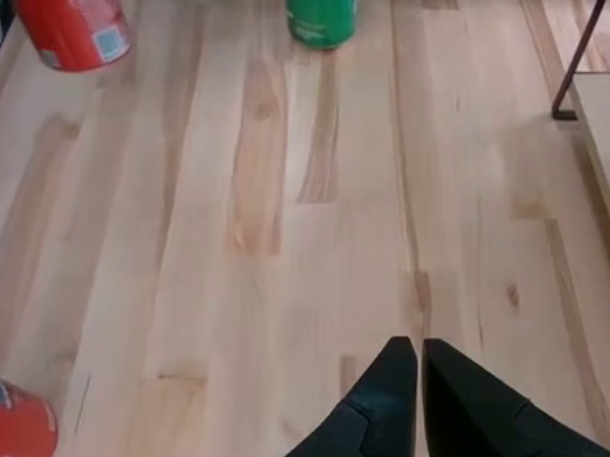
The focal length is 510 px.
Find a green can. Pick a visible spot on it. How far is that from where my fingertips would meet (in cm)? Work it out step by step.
Where the fingertips would meet: at (430, 364), depth ≈ 10.9 cm
Green can: at (318, 28), depth ≈ 46.7 cm
Forward = object depth - fingertip depth = 46.7 - 10.9 = 35.8 cm
Right of the fingertips ≈ -6.9 cm
Down from the fingertips ≈ -24.8 cm
Total distance = √(forward² + right² + down²) = √(35.8² + (-6.9)² + (-24.8)²) = 44.1 cm
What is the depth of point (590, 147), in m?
0.40
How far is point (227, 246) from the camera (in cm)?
38.5
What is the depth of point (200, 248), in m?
0.38
